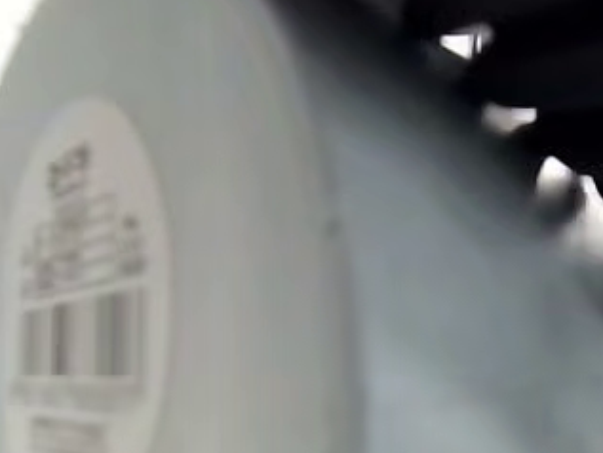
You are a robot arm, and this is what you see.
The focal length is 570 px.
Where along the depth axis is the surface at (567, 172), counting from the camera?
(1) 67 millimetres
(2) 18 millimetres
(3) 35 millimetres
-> 1
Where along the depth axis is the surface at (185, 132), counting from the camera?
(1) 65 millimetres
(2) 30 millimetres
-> 1
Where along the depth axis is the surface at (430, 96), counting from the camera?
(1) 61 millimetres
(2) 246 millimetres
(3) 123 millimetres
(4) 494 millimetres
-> 1
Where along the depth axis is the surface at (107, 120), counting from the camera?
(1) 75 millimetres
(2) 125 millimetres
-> 1
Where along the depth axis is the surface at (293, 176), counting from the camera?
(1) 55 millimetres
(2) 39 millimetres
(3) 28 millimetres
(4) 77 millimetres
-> 1
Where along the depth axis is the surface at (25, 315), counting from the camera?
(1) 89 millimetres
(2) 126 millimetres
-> 1
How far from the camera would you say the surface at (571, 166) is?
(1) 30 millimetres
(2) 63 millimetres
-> 2
